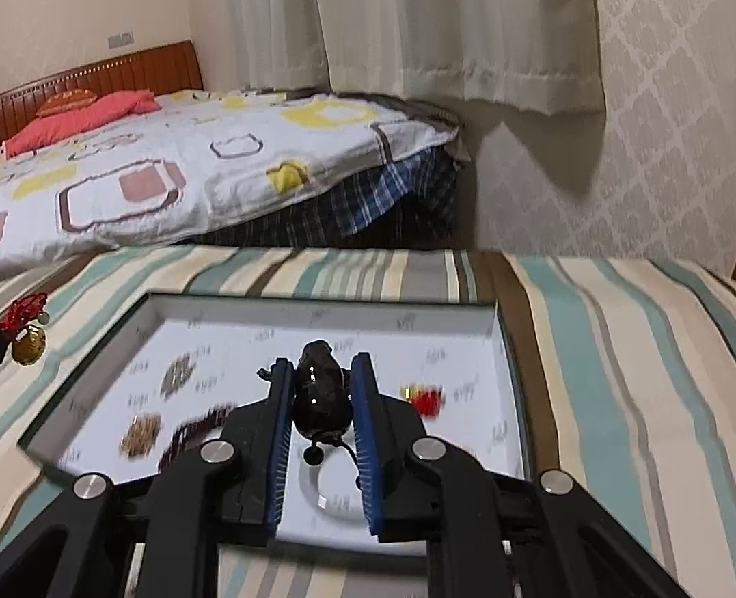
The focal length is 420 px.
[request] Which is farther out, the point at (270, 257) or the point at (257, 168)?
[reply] point at (257, 168)
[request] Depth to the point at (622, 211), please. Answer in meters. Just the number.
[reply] 0.729
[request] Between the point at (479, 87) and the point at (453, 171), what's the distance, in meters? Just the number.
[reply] 0.248
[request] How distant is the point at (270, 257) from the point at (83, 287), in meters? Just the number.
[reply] 0.260
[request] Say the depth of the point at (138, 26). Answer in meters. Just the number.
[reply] 1.975
